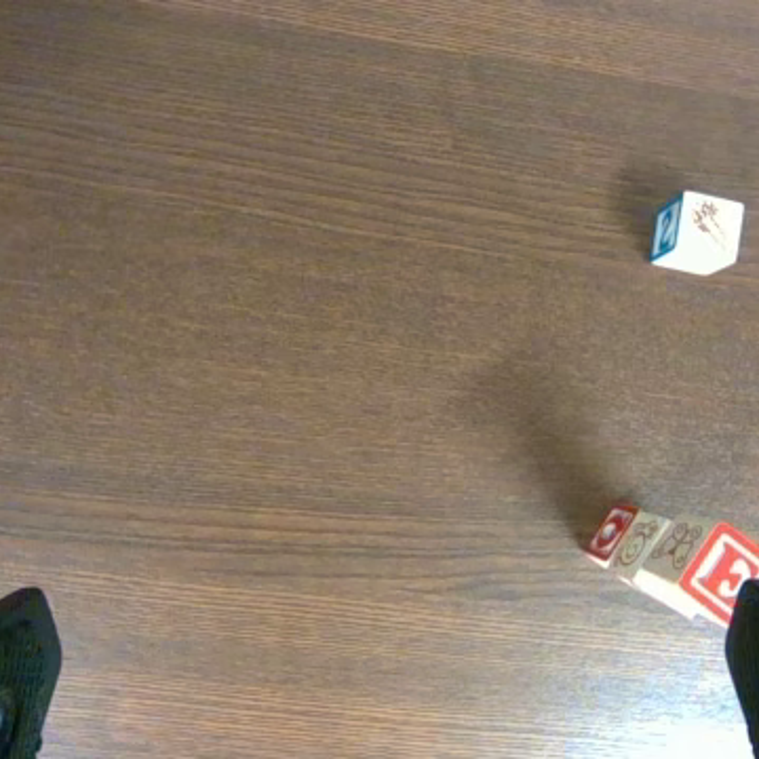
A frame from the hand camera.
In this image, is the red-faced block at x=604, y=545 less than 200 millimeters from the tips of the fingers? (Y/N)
N
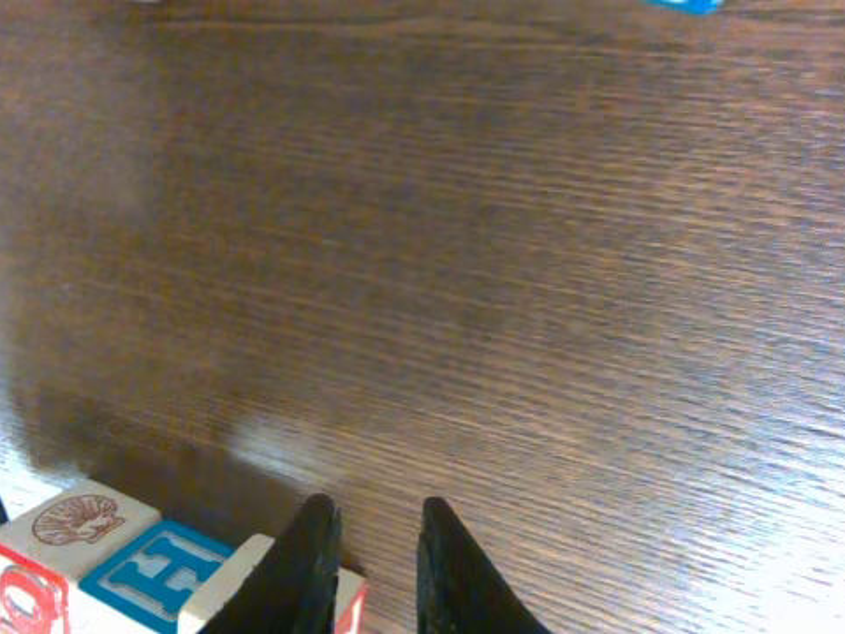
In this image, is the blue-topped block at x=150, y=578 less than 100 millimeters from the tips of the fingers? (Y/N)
Y
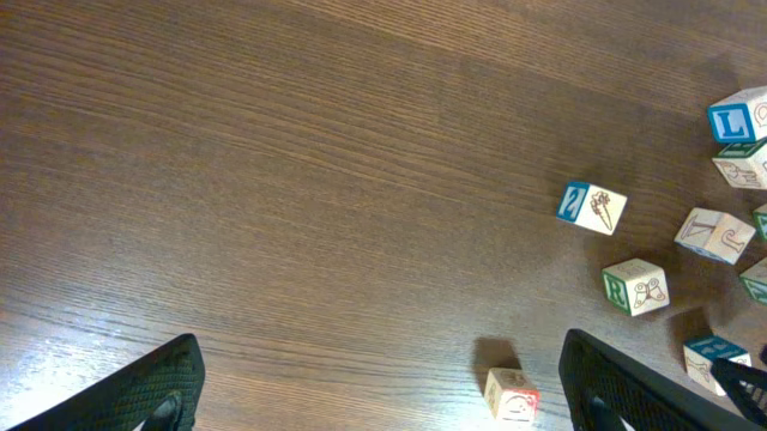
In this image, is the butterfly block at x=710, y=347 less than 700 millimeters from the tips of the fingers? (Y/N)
Y
